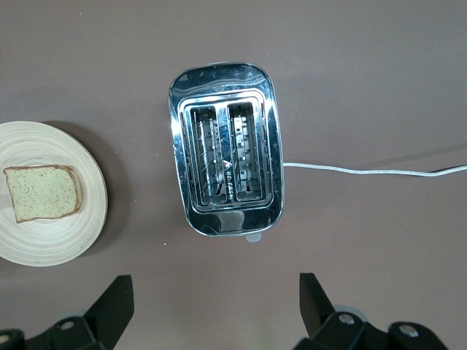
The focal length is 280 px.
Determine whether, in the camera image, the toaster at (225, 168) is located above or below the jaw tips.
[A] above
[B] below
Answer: A
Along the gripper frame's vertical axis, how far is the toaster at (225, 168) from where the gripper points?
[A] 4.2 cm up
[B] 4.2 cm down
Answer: A
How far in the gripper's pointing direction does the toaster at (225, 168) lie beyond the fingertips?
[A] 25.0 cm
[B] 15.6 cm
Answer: A
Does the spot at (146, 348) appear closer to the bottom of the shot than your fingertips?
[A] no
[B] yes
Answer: B
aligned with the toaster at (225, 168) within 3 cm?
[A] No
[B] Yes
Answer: A
